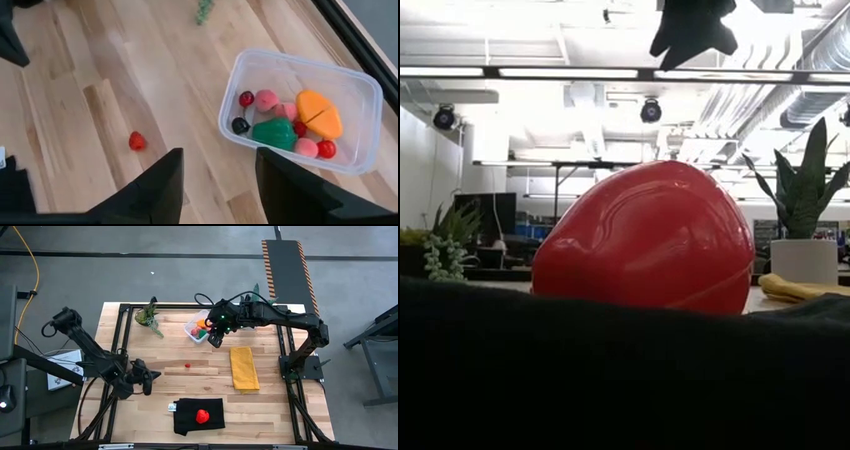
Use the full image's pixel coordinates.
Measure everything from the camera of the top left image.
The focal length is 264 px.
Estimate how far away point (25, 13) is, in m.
0.480
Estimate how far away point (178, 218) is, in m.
0.091
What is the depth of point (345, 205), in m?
0.060
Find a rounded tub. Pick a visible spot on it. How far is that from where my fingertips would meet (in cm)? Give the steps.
Where the fingertips would meet: pixel (223, 158), depth ≈ 10.9 cm
Rounded tub: pixel (302, 112), depth ≈ 35.6 cm
Ahead = object depth - fingertip depth = 35.6 - 10.9 = 24.7 cm
Right of the fingertips ≈ 13.1 cm
Down from the fingertips ≈ -2.0 cm
Total distance = sqrt(ahead^2 + right^2 + down^2) = sqrt(24.7^2 + 13.1^2 + (-2.0)^2) = 28.0 cm
